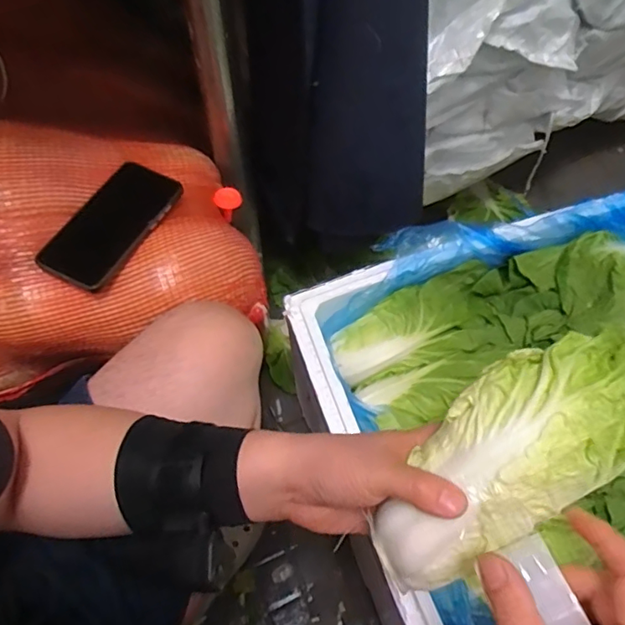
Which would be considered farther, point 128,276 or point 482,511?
point 128,276

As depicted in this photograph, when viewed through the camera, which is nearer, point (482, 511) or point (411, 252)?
point (482, 511)

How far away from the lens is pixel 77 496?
0.376 meters

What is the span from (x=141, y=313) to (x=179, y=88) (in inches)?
18.03

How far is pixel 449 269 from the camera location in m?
0.699

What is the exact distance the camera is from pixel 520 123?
0.920 meters

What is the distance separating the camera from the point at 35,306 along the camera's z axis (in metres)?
0.548

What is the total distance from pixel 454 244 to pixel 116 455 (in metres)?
0.476

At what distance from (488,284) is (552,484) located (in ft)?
1.511

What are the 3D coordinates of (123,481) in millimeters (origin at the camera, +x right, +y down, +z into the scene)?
(-134, 119, 381)

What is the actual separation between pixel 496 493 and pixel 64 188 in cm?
51.3

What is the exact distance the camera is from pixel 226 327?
0.500m

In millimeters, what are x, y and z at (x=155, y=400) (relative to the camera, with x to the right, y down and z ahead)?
(-133, 74, 456)

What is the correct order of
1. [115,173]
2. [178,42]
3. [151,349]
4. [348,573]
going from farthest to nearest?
[178,42] > [348,573] > [115,173] > [151,349]

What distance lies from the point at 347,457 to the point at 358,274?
0.376 m

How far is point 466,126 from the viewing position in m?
0.853

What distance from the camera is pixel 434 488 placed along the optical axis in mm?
307

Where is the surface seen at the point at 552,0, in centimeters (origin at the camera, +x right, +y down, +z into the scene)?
(30.6, -39.8, 68.6)

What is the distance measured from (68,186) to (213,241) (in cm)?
16.3

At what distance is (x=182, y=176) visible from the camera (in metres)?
0.657

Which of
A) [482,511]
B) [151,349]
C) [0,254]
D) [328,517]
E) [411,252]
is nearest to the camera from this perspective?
[482,511]

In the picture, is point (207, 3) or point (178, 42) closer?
point (207, 3)

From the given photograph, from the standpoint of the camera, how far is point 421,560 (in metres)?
0.320
